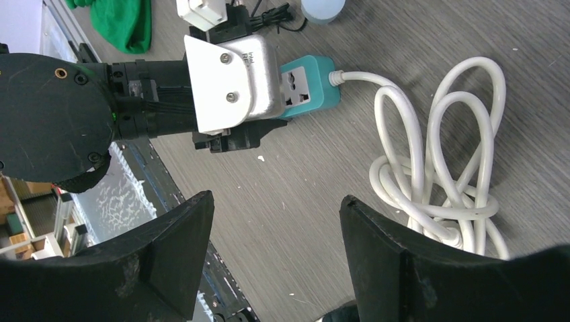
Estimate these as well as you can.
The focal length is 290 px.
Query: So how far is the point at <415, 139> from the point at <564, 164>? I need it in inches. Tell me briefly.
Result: approx 4.1 inches
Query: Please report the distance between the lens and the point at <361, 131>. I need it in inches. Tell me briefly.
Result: Estimated at 10.9 inches.
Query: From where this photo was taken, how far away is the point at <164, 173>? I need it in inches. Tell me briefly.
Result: The depth is 20.3 inches.
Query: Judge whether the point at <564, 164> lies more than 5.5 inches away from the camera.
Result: Yes.
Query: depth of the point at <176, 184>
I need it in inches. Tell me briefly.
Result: 19.7 inches, roughly.
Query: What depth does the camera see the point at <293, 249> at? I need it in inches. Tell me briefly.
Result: I'd say 14.4 inches.
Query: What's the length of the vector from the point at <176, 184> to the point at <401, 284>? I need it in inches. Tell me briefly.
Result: About 18.7 inches apart.
